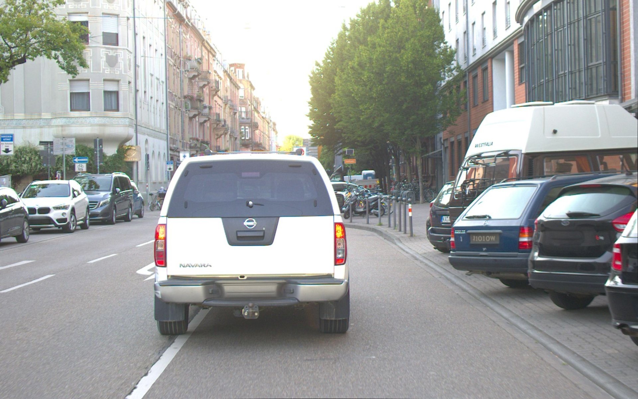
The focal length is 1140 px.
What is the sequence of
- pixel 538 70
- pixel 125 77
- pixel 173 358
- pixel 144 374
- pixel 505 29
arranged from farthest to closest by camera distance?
pixel 125 77 > pixel 505 29 > pixel 538 70 > pixel 173 358 > pixel 144 374

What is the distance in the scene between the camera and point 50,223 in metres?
33.6

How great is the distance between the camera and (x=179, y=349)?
10.3 meters

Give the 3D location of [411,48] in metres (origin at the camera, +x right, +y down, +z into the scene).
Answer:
(4.74, -7.36, 57.33)

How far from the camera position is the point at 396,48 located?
2209 inches

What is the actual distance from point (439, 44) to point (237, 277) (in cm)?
4984

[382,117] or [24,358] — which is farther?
[382,117]

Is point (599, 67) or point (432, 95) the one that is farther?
point (432, 95)

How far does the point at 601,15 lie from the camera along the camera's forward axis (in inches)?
1318

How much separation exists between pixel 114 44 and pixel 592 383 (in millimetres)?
56774

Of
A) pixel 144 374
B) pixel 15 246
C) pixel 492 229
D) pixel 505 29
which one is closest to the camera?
pixel 144 374

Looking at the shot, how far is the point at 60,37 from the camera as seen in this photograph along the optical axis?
47.6 metres

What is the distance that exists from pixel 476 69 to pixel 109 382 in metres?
56.9

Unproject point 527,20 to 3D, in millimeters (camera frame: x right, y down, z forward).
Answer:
(9091, -7491, 49141)

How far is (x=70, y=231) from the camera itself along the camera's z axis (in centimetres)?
3308

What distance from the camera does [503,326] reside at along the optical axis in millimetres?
11845

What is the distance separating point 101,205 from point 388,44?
832 inches

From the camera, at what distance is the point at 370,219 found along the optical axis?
38.9 metres

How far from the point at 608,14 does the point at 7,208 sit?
17827 millimetres

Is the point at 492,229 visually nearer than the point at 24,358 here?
No

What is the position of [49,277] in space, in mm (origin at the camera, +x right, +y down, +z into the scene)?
(-4172, 1266, 17745)

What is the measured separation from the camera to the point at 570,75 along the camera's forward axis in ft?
119

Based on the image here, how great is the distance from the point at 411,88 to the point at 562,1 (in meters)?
20.0
